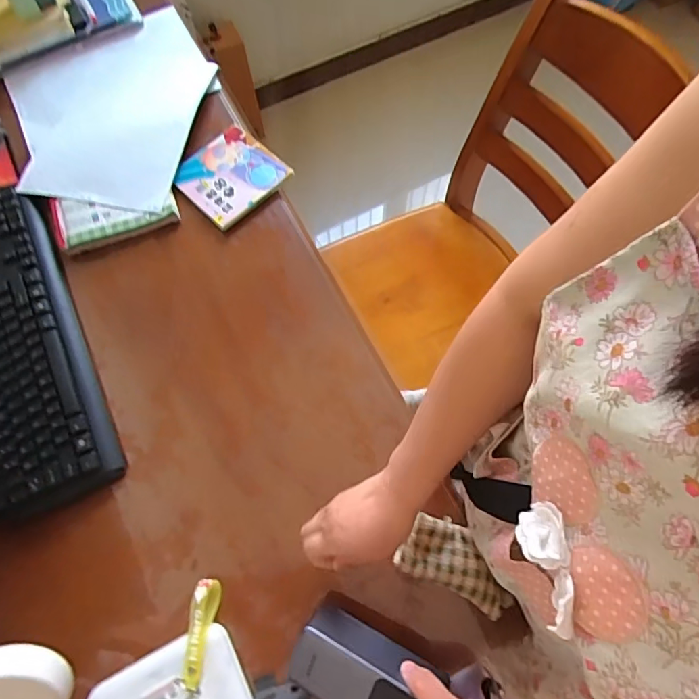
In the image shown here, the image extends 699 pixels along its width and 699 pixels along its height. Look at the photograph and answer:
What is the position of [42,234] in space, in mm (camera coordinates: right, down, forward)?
(-423, -158, 664)

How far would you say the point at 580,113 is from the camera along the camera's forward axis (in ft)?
2.51

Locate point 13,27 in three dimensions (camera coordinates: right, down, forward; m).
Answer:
(-0.565, -0.542, 0.815)

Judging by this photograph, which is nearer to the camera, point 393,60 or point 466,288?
point 466,288

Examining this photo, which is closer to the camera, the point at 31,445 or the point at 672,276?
the point at 672,276

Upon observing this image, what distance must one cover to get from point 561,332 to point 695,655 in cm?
15.3

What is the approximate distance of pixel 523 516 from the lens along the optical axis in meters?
0.28

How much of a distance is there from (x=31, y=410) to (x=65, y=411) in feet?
0.13

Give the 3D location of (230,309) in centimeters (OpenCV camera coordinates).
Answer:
(-15.9, -5.3, 64.2)

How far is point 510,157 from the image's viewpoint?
916 millimetres

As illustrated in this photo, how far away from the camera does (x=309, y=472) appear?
551 mm

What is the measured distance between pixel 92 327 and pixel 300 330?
273mm

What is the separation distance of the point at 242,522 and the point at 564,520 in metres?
0.38

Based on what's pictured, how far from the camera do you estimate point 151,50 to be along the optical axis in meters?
0.82

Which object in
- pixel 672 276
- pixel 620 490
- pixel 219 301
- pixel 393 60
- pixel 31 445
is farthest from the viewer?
pixel 393 60

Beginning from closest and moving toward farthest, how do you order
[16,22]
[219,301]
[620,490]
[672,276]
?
[672,276], [620,490], [219,301], [16,22]

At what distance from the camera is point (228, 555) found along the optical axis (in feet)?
1.72

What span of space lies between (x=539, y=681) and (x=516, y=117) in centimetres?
83.1

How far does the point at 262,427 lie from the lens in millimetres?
567

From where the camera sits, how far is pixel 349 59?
180.1cm

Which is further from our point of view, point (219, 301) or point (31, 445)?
point (219, 301)

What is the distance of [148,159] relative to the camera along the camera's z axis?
2.392 feet

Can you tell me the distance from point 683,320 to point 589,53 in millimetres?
684
